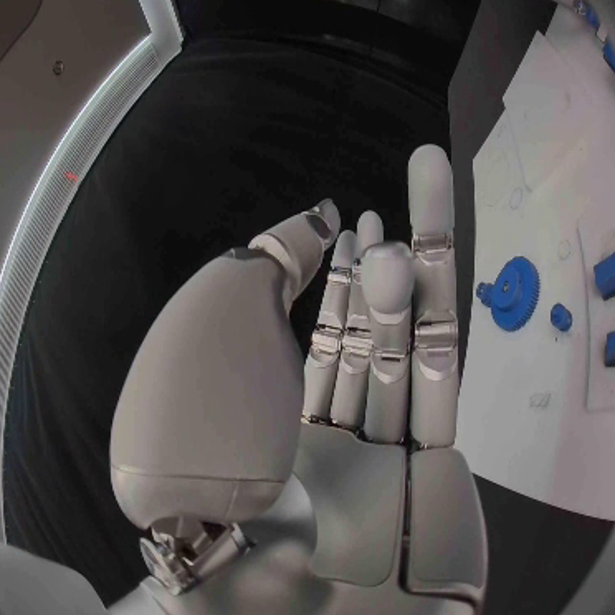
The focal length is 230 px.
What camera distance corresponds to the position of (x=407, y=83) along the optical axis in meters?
0.721

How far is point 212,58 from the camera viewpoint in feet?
2.681

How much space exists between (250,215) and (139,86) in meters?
1.126

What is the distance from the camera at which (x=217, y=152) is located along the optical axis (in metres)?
0.685

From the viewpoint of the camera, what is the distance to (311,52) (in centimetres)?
77.1

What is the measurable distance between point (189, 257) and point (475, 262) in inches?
27.49

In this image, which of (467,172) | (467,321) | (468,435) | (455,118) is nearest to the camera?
(468,435)

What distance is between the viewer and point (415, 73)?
0.739 metres

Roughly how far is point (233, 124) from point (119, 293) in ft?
2.138

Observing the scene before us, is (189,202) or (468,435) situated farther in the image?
(189,202)

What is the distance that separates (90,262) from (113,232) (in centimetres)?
15.7

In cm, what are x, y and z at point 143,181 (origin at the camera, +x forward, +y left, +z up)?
(69.2, 65.6, 40.6)

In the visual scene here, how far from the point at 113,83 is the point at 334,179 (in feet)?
4.260

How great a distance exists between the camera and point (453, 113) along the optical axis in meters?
0.438

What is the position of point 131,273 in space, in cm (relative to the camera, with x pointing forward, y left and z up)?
(62.2, 60.4, 8.8)

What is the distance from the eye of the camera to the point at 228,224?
63.1cm

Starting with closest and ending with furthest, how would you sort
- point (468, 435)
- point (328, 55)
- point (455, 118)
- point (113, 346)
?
point (468, 435)
point (455, 118)
point (113, 346)
point (328, 55)

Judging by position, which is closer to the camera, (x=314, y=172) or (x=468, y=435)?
(x=468, y=435)

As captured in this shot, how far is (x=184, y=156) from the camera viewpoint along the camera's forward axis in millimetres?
695

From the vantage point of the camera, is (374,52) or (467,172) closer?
(467,172)

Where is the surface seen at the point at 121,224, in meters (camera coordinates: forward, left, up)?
(0.662, 0.722, 0.256)

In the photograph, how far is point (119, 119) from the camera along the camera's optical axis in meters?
0.789

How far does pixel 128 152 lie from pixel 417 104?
4.213 feet
